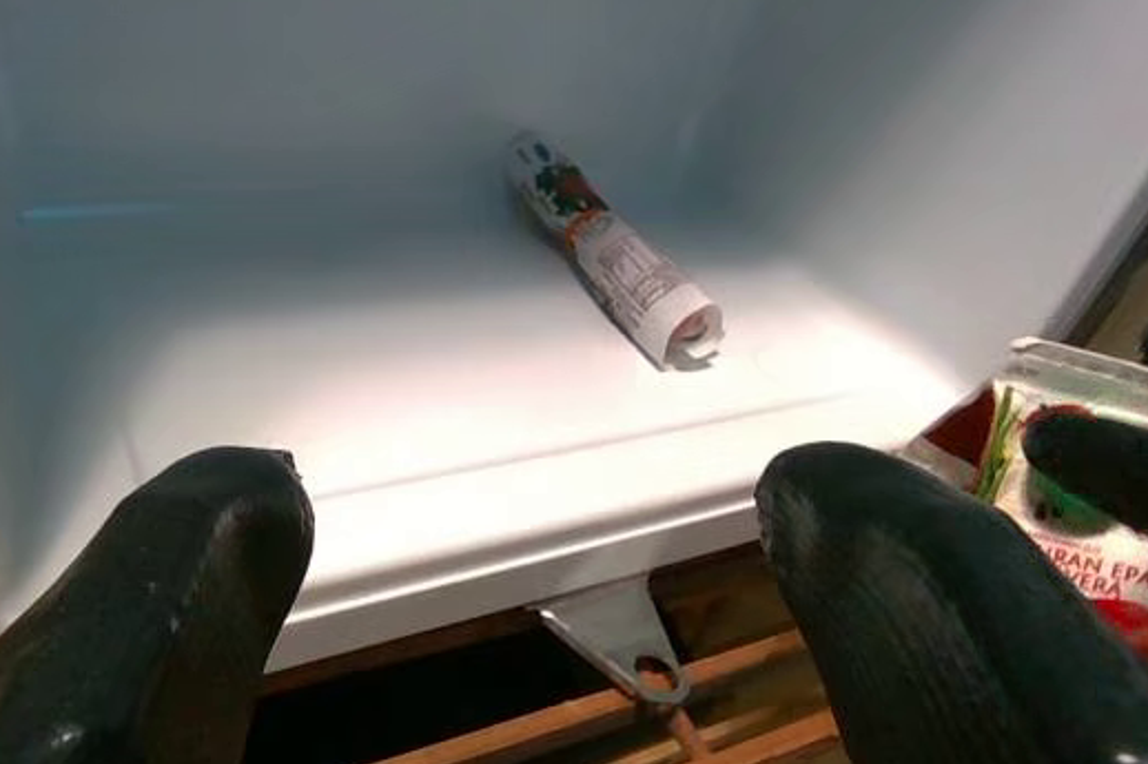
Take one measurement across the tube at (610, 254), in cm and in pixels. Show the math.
True size ≈ 3.2 cm
Edges: (581, 284), (636, 228)
Apparent size = √((636 - 581)² + (284 - 228)²) = 78 px
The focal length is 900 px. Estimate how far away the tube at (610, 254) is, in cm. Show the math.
Depth = focal length · true size / apparent size = 900 · 3.2 / 78 = 36.9 cm
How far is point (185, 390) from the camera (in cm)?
29.1
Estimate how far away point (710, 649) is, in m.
0.304
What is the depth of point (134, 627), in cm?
6.4
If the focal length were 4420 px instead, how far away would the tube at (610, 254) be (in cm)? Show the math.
Depth = focal length · true size / apparent size = 4420 · 3.2 / 78 = 181.3 cm
